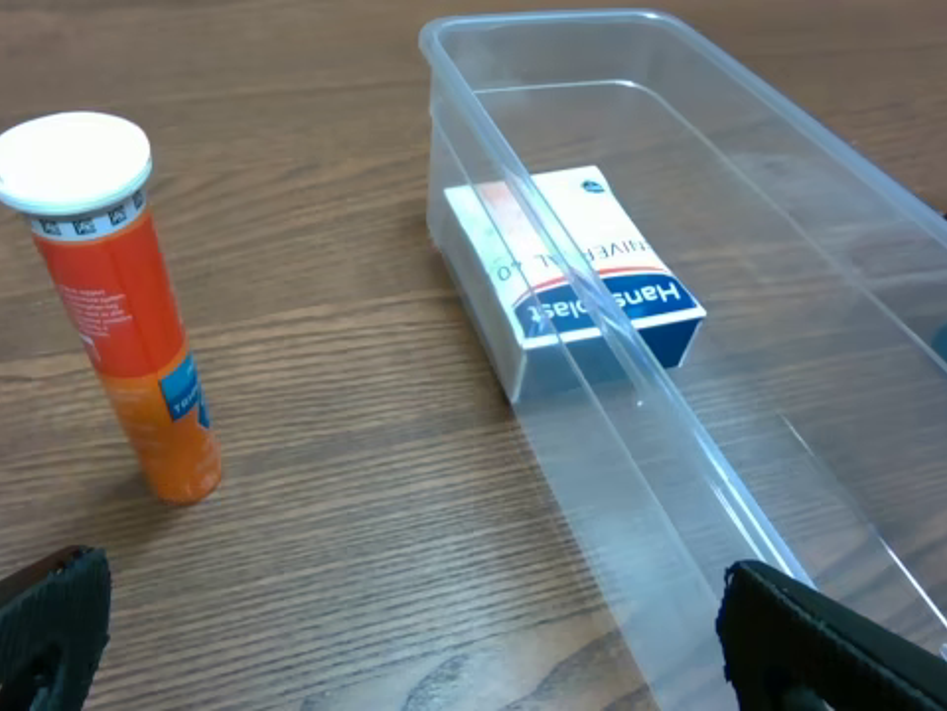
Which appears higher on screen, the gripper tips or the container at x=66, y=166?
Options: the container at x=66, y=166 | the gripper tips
the container at x=66, y=166
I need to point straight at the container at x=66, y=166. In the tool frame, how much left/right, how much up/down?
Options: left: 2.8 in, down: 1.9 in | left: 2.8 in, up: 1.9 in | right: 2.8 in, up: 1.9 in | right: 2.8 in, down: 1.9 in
left: 2.8 in, up: 1.9 in
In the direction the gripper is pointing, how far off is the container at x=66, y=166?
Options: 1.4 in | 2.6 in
2.6 in
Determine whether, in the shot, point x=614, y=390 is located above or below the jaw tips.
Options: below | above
above
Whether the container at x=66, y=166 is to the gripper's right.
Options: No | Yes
No
